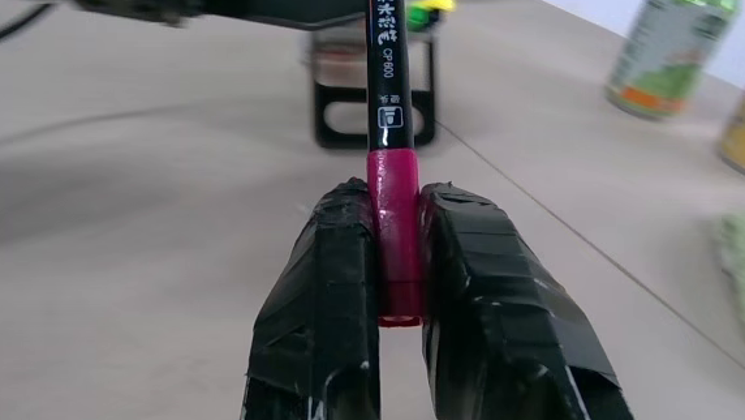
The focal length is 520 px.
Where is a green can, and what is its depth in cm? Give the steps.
Pixel: (692, 7)
Endpoints: (634, 23), (706, 59)
Size in pixels = √((706 - 634)² + (59 - 23)²) = 80 px
True size ≈ 5.7 cm
Distance from the camera = focal length · true size / size in pixels = 520 · 5.7 / 80 = 37.0 cm
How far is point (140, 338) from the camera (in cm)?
17.9
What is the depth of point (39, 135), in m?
0.272
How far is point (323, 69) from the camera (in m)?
0.296
